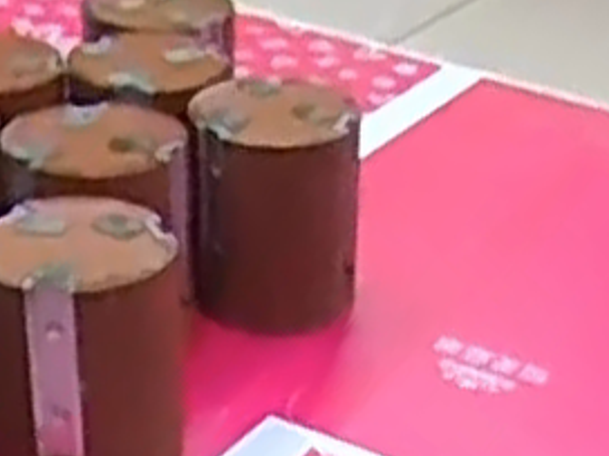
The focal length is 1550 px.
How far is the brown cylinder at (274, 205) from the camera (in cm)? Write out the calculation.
Edge pixels: (274, 78), (274, 334)
Physical span ≈ 12.3 cm
Span in pixels = 334 − 78 = 256 px
Depth = focal length × physical span / span in pixels = 1550 × 12.3 / 256 = 74.5 cm
